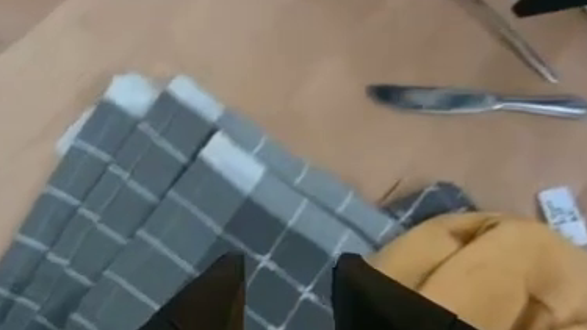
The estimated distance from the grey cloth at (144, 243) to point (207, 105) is 94 mm.
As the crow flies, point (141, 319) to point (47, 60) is 162 mm.
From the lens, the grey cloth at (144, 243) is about 290 mm away.
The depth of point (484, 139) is 419 mm.
